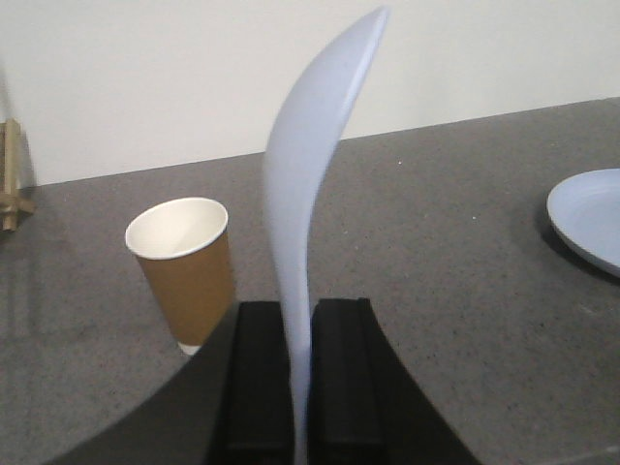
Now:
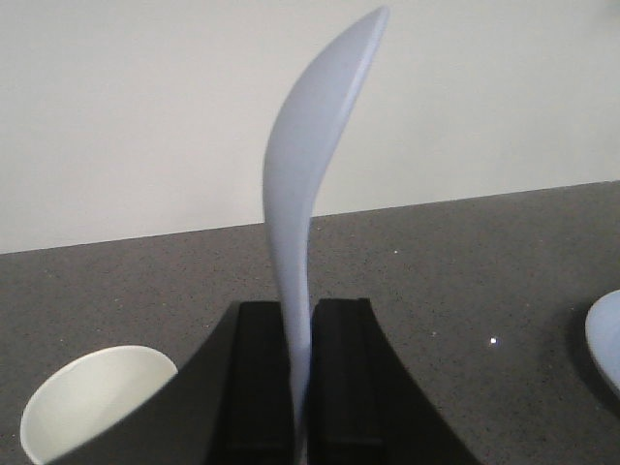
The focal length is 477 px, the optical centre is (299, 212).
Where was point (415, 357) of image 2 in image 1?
[408, 231]
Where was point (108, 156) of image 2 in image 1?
[157, 92]
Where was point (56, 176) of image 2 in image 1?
[117, 111]
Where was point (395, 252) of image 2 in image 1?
[399, 163]
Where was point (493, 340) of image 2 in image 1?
[473, 217]
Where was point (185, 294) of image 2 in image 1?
[225, 198]
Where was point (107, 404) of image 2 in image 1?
[176, 240]
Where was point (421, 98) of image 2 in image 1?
[420, 29]
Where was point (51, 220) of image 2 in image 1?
[115, 149]
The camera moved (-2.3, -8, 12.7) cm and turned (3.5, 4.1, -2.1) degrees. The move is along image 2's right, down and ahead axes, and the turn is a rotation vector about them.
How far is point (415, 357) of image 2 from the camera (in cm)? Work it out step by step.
Match in image 1: (408, 231)
Lens distortion: small
With the camera's turn undone = (408, 231) rotated by (-3.5, -4.1, 2.1) degrees = (372, 263)
Disparity in y = 263 - 357 = -94 px
Pixels from centre = 263 - 212 = 51 px
Depth = (focal length * move down - pixels from centre * move ahead) / disparity = (477 * (-8) - 51 * 12.7) / (-94) = (-3816 - 647.7) / (-94) = -4463.7 / (-94) = 47.5 cm
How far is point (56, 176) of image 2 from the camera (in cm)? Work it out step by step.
Match in image 1: (117, 111)
Lens distortion: small
With the camera's turn undone = (117, 111) rotated by (-3.5, -4.1, 2.1) degrees = (83, 131)
Disparity in y = 131 - 176 = -45 px
Pixels from centre = 131 - 212 = -81 px
Depth = (focal length * move down - pixels from centre * move ahead) / disparity = (477 * (-8) - (-81) * 12.7) / (-45) = (-3816 - (-1028.7)) / (-45) = -2787.3 / (-45) = 61.9 cm
